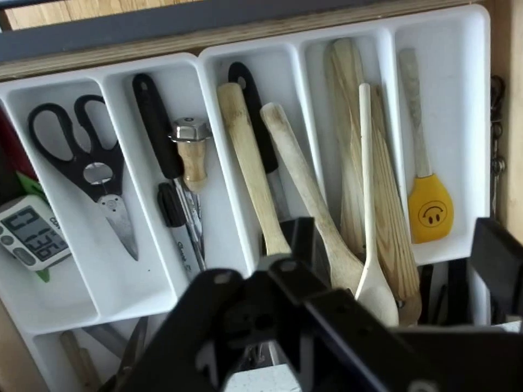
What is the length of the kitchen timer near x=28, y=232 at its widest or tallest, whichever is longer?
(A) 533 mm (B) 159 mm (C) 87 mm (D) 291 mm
C
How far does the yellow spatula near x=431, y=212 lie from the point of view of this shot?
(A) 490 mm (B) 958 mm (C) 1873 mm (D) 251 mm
A
